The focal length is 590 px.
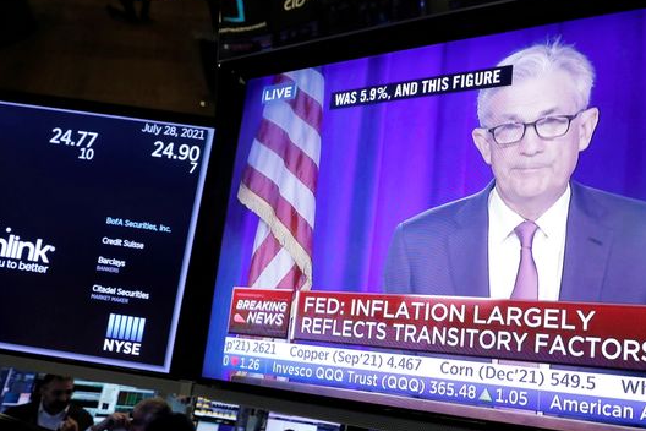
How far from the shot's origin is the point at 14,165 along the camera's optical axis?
2.13 meters

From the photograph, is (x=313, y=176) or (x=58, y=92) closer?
(x=313, y=176)

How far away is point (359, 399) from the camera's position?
1521 mm

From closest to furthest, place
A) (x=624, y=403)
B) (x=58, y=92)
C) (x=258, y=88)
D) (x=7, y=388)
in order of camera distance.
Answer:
1. (x=624, y=403)
2. (x=258, y=88)
3. (x=58, y=92)
4. (x=7, y=388)

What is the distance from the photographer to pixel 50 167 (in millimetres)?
2112

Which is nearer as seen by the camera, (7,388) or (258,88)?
(258,88)

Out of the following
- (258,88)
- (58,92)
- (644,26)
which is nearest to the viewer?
(644,26)

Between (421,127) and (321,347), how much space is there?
68 cm

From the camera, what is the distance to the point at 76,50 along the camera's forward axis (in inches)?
147

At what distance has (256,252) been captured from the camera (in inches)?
73.5

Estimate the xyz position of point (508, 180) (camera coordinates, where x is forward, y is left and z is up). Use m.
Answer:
(1.48, -0.48, 0.09)

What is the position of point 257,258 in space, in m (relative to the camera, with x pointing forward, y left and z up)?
(1.86, 0.20, -0.14)

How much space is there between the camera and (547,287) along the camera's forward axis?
1.35 meters

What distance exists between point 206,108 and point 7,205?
1803 millimetres

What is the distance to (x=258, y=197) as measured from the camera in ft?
6.34

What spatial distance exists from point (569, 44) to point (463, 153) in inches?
15.2

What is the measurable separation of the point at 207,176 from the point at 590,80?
4.06ft

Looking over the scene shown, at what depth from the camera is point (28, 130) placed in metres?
2.15

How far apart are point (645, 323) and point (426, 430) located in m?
0.56

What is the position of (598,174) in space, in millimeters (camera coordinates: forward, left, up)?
(1358, -658, 98)

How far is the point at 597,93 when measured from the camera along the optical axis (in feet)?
4.64

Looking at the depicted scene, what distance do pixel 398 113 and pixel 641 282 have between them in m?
0.82
